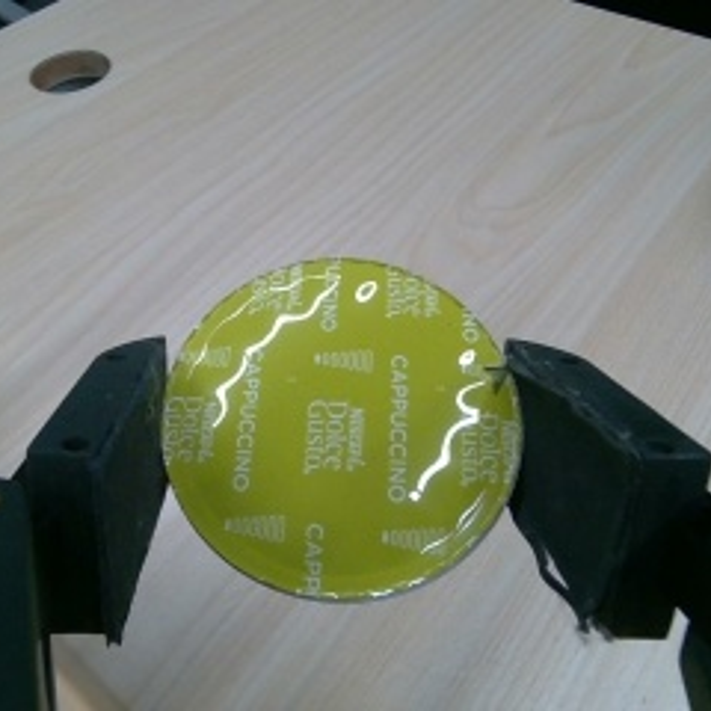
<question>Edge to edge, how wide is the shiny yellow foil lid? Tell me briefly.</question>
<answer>Something like 1.9 inches.</answer>
